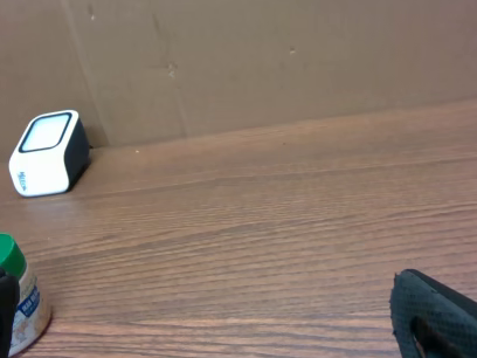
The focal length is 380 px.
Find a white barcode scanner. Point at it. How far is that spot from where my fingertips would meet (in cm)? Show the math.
Where the fingertips would meet: at (211, 287), depth ≈ 9.5 cm
White barcode scanner: at (49, 160), depth ≈ 54.3 cm
Forward = object depth - fingertip depth = 54.3 - 9.5 = 44.8 cm
Right of the fingertips ≈ -23.2 cm
Down from the fingertips ≈ -1.7 cm
Straight-line distance = sqrt(forward^2 + right^2 + down^2) = sqrt(44.8^2 + (-23.2)^2 + (-1.7)^2) = 50.5 cm
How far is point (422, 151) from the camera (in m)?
0.464
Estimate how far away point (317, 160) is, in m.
0.496
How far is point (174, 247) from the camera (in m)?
0.398
